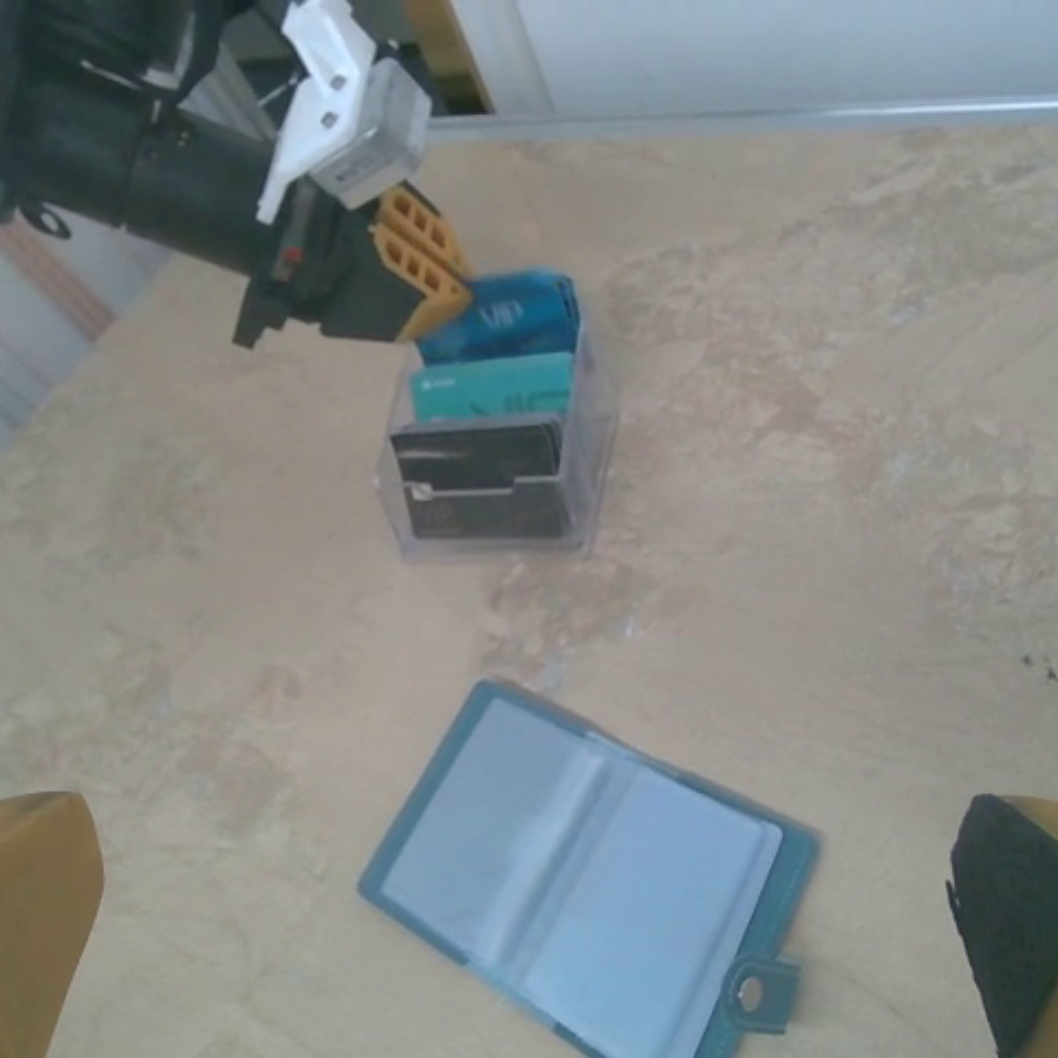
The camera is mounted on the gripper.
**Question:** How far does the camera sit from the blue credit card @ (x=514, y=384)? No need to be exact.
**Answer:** 17 inches

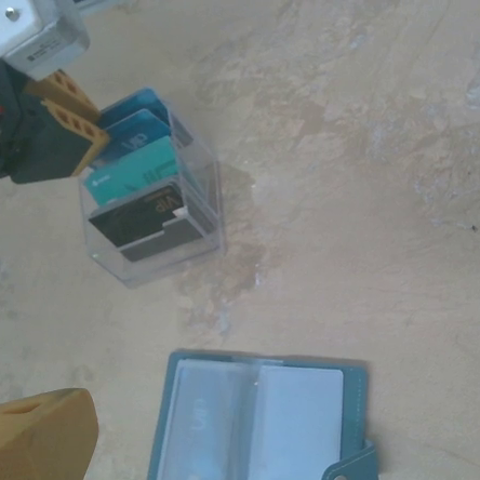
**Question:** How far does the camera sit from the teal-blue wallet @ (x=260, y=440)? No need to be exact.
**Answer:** 11 inches

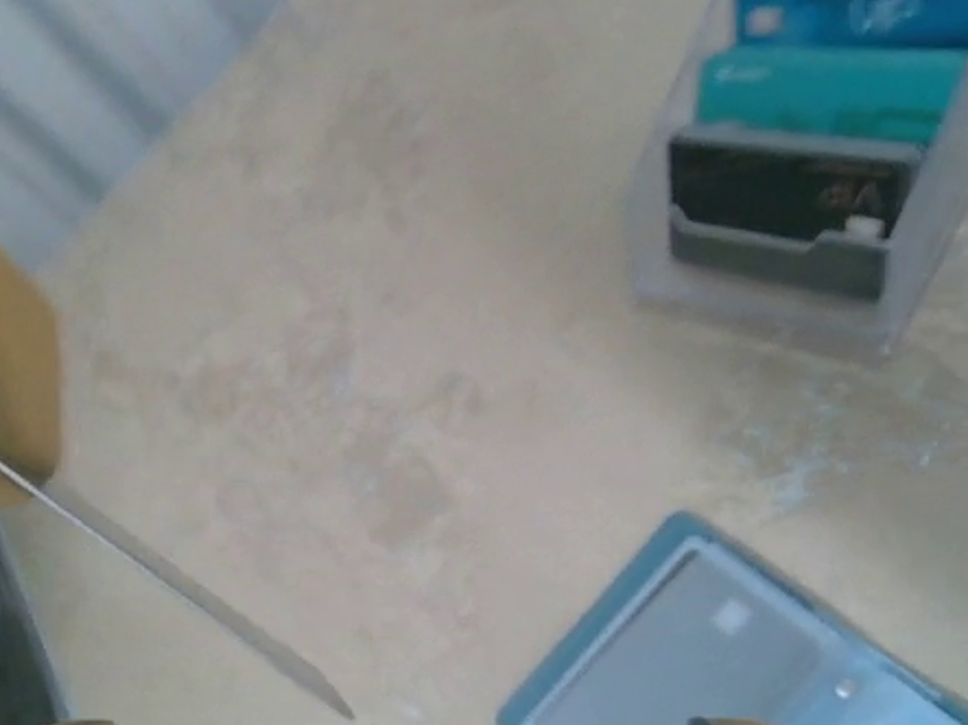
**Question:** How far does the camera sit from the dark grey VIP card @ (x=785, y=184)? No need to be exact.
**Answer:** 12 inches

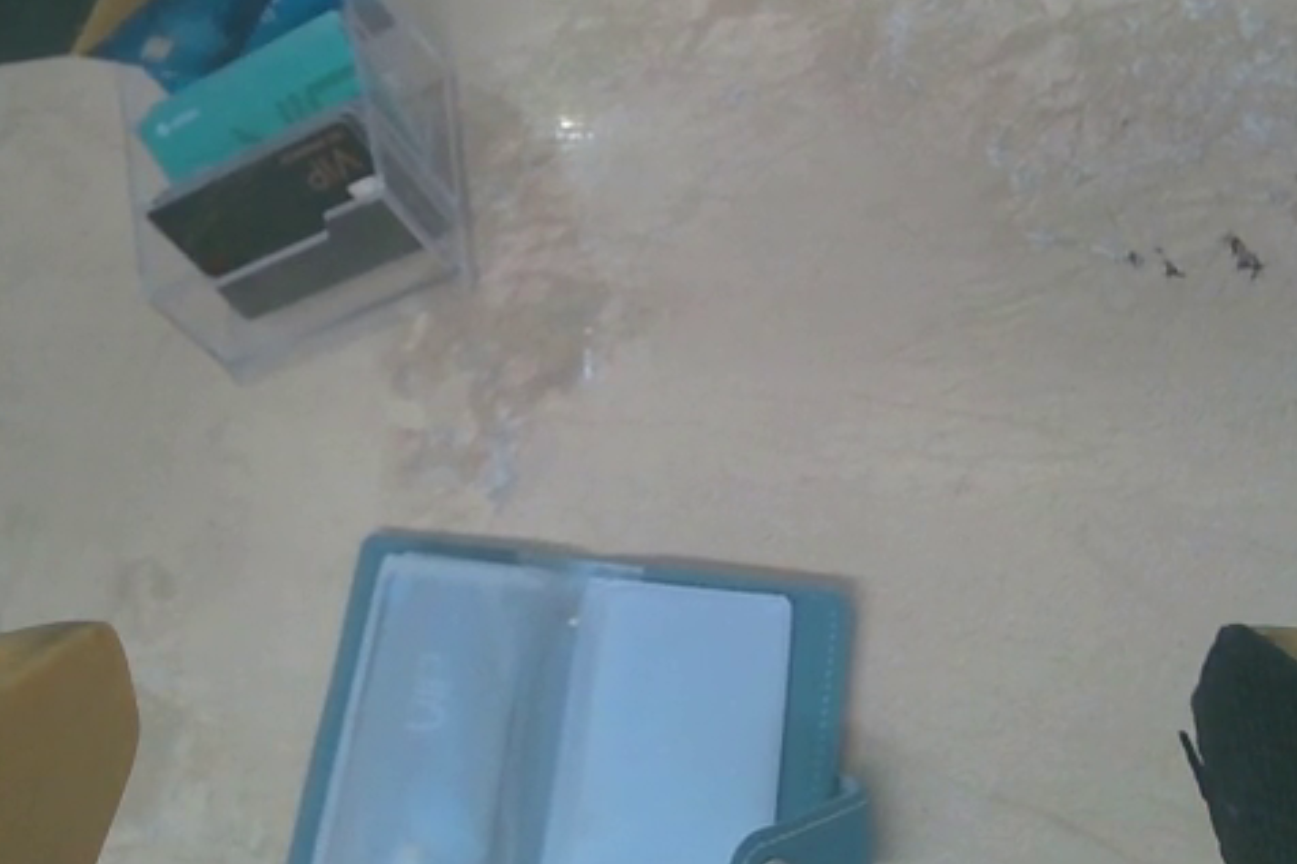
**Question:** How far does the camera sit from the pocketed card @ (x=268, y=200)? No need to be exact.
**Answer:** 14 inches

